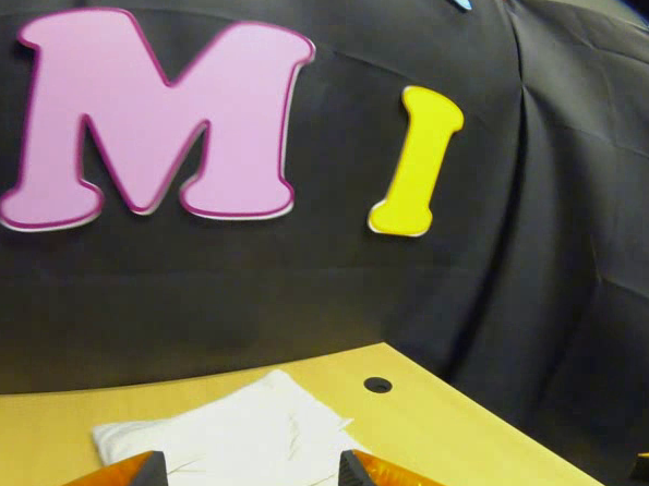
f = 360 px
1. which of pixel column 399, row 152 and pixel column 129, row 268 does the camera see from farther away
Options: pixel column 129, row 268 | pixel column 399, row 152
pixel column 399, row 152
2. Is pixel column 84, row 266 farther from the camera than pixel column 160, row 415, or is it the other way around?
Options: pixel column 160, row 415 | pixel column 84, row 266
pixel column 160, row 415
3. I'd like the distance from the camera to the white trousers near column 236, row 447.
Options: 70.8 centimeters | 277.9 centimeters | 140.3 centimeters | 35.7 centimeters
35.7 centimeters
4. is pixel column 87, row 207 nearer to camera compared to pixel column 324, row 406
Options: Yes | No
Yes
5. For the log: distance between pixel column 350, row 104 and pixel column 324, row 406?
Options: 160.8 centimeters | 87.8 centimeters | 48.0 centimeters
48.0 centimeters
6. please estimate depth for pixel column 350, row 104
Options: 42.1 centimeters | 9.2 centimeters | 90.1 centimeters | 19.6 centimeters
42.1 centimeters
